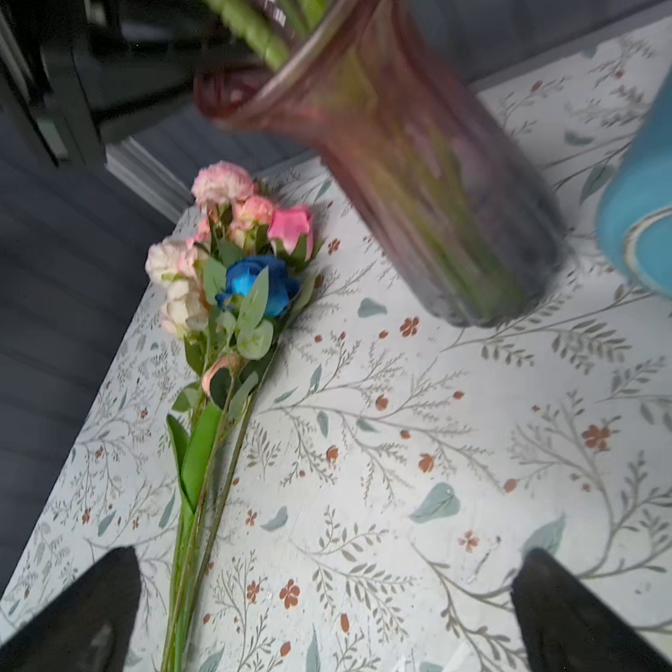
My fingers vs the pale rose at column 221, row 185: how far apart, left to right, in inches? Left: 4.7 in
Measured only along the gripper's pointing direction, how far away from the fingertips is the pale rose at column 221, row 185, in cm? 39.6 cm
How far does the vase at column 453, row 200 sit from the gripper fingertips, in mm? 167 mm
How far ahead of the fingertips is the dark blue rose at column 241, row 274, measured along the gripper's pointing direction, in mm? 289 mm
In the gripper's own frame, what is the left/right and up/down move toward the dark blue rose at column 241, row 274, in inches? Left: 3.3 in / down: 1.1 in
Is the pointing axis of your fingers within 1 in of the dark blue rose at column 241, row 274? No
